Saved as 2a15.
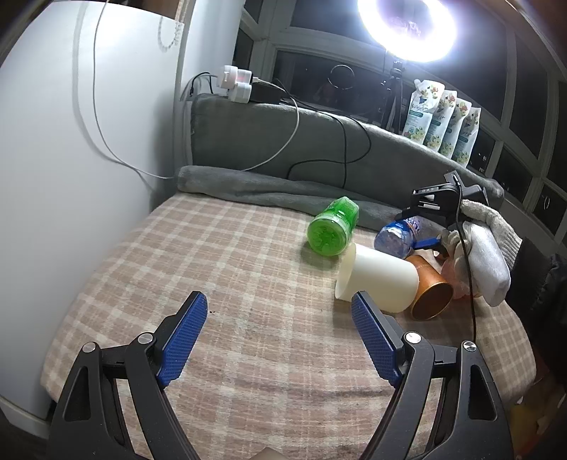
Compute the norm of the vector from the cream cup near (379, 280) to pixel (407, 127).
0.547 metres
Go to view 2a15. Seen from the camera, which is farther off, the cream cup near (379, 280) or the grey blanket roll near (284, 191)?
Looks like the grey blanket roll.
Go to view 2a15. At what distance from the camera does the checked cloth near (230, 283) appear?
Its depth is about 0.263 metres.
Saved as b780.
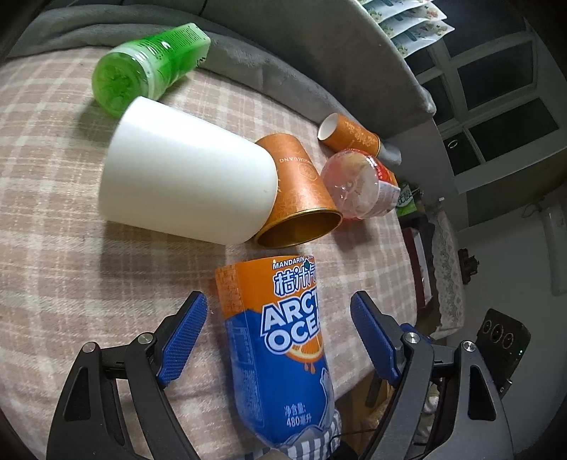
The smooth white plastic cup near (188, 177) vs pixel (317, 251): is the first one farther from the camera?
No.
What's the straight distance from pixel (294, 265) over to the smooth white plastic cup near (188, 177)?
I'd say 0.069 metres.
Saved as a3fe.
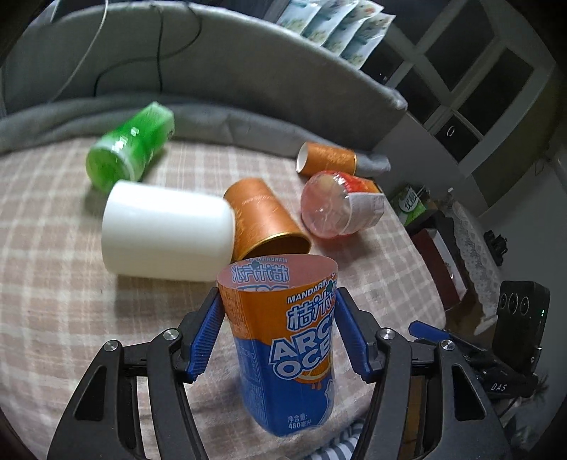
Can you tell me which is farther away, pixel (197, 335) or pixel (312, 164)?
Pixel (312, 164) sits farther back.
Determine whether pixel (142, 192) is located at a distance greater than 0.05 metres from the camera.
Yes.
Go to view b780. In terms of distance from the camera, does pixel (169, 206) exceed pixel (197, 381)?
No.
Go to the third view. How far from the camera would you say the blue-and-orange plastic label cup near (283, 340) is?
0.086 metres.
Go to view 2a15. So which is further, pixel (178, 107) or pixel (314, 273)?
The farther one is pixel (178, 107).
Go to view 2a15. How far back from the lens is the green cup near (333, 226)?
Its depth is about 0.308 metres.
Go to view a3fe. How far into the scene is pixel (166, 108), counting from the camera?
Depth: 0.233 metres.
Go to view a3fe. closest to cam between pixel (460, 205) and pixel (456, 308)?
Pixel (456, 308) is in front.
